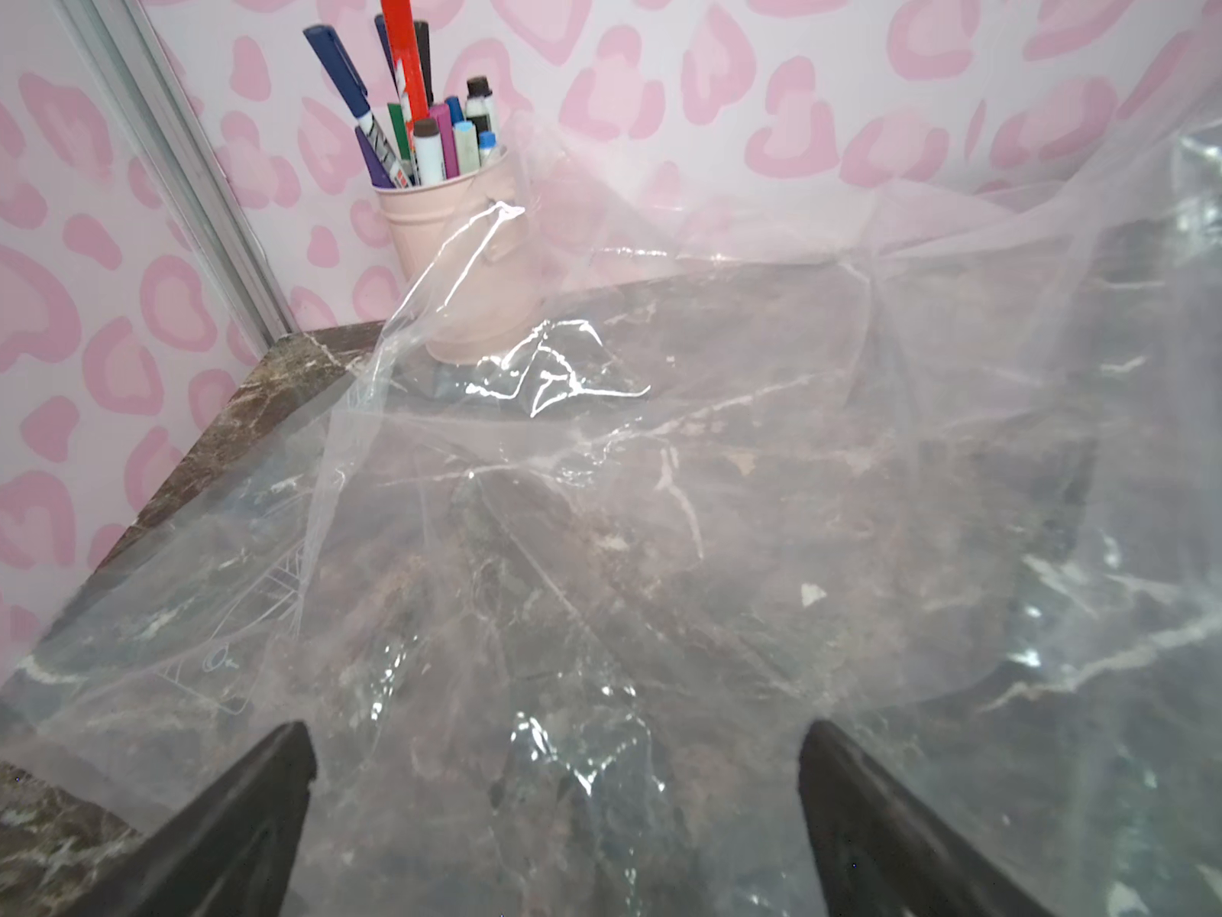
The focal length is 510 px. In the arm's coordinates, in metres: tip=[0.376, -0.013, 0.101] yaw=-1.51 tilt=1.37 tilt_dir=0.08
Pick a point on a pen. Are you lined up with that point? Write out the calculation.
Pen: pixel (324, 40)
Where the gripper would land if it went straight down: (588, 892)
Offset right in the image ~ -0.103 m
Offset up in the image ~ 0.293 m
Image right, in the arm's axes = (cos(yaw), sin(yaw)) = (cos(-1.51), sin(-1.51)) = (0.061, -0.998)
Image up, in the arm's axes = (-sin(yaw), cos(yaw)) = (0.998, 0.061)
Move = offset right * image right + offset up * image up = -0.103 * (0.061, -0.998) + 0.293 * (0.998, 0.061) = (0.286, 0.121) m
Target = tip + move = (0.376, -0.013) + (0.286, 0.121) = (0.662, 0.108) m
Distance to move = sqrt(0.286**2 + 0.121**2) = 0.311 m
Lined up (within 0.02 m)? 0.311 >= 0.02, so no
